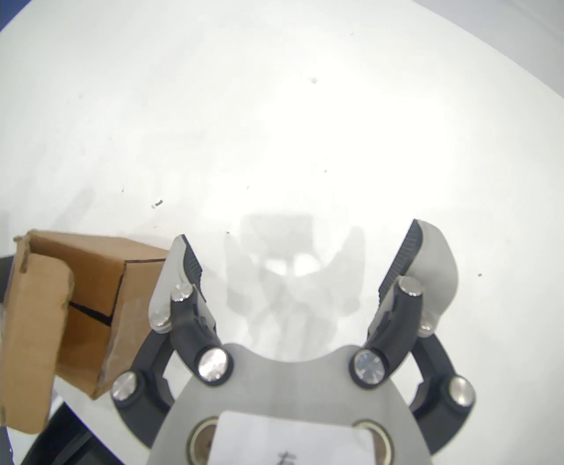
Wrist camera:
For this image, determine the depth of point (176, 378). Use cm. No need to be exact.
It's about 17 centimeters away.

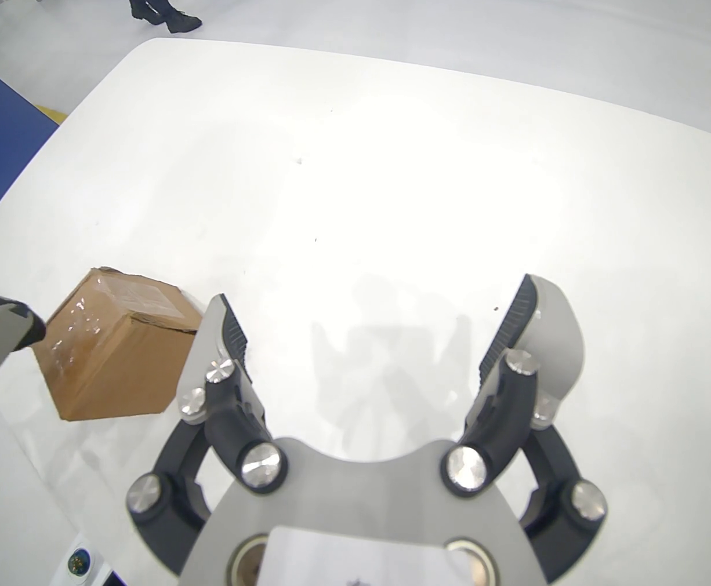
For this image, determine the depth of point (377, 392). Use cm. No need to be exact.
It's about 22 centimeters away.

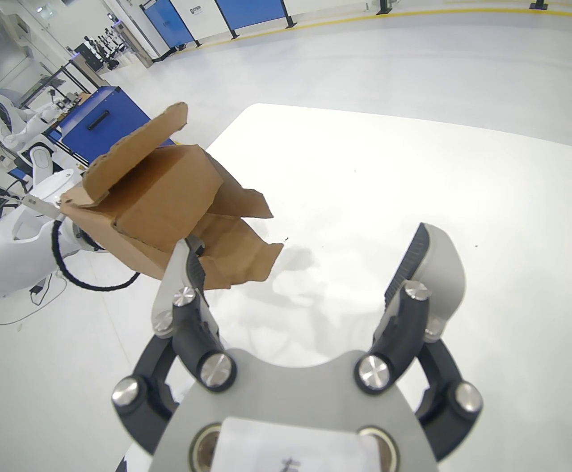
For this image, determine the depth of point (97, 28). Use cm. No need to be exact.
It's about 417 centimeters away.

